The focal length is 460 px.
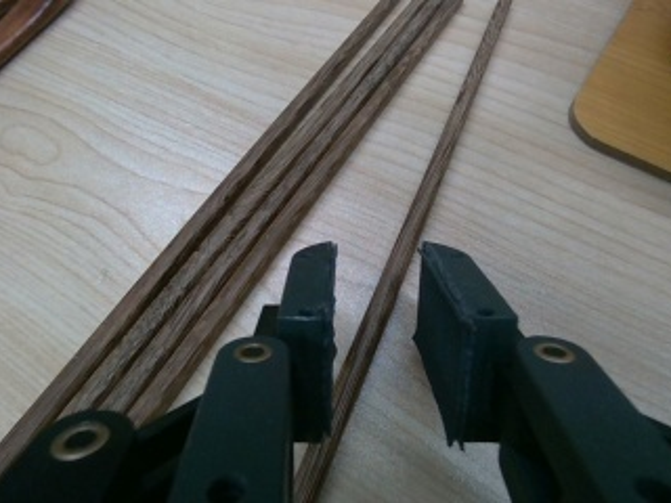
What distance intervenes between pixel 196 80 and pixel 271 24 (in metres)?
0.037

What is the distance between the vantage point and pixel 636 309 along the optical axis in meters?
0.118

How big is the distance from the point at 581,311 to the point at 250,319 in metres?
0.088

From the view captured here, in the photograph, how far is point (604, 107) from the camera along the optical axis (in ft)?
0.462

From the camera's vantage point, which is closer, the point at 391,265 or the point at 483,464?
the point at 483,464

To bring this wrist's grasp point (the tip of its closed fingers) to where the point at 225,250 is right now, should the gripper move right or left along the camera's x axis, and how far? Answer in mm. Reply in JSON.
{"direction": "left", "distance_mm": 40}

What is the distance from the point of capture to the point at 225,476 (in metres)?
0.048

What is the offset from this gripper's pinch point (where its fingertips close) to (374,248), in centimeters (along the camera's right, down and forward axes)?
(0.1, -0.7, 1.7)

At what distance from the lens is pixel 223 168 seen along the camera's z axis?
0.143m

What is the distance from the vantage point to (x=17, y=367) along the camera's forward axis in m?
0.120

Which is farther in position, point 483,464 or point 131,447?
point 483,464

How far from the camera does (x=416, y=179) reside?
138 millimetres

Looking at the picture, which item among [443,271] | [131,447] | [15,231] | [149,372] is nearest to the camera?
[131,447]

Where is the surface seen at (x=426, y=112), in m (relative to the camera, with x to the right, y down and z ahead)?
(0.030, -0.045, 0.148)

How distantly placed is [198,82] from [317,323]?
0.392 feet

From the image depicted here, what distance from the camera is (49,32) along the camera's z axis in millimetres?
173

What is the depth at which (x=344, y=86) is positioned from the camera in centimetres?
14.9

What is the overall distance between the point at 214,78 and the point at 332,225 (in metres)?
0.072

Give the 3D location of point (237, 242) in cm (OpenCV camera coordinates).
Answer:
(-2.7, -0.3, 12.6)

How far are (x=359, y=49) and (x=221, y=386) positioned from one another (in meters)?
0.134

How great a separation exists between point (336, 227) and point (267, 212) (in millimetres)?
20

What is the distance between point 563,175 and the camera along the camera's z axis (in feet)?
0.445

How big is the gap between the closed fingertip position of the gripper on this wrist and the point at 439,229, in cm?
3.0

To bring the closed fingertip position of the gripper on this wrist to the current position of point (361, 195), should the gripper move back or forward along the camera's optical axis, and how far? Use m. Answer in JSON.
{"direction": "forward", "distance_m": 0.024}

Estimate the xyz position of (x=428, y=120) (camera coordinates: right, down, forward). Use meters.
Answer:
(0.030, -0.042, 0.147)

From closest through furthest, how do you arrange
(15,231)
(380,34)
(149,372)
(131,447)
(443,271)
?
1. (131,447)
2. (443,271)
3. (149,372)
4. (15,231)
5. (380,34)

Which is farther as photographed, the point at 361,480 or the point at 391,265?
the point at 391,265
